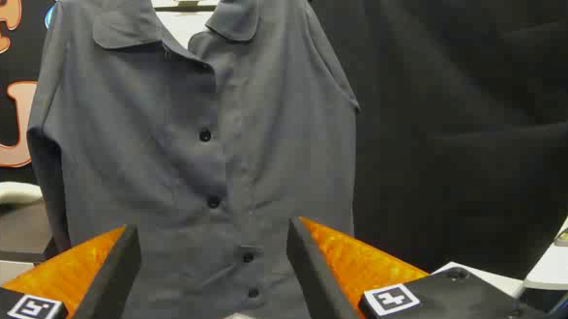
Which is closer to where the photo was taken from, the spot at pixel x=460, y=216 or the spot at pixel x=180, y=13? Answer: The spot at pixel x=180, y=13
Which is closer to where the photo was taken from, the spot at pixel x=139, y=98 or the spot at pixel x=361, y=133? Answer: The spot at pixel x=139, y=98
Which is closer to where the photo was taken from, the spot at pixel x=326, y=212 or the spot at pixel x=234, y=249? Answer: The spot at pixel x=234, y=249
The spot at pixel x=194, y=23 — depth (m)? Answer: About 0.374 meters
